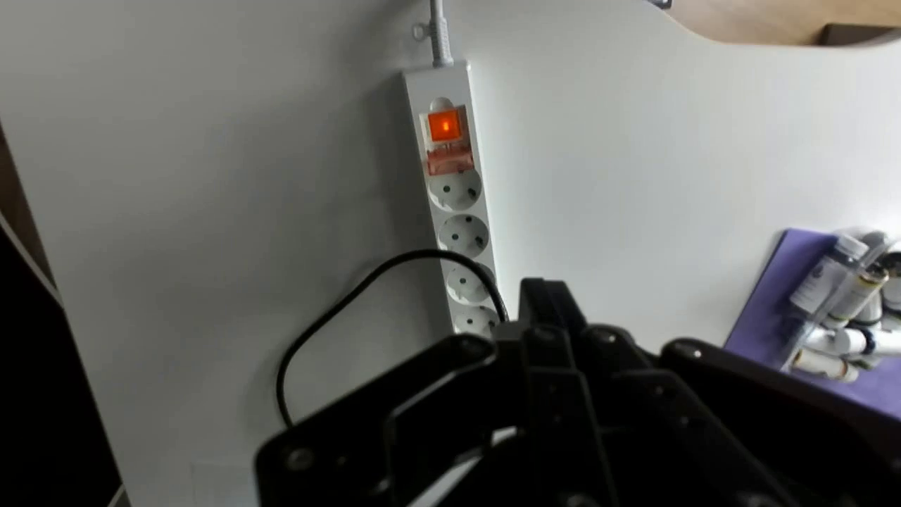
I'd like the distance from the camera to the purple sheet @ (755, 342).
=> around 51.4 centimetres
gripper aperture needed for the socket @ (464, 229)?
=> around 4.0 centimetres
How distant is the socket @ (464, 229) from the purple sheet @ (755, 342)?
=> around 32.7 centimetres
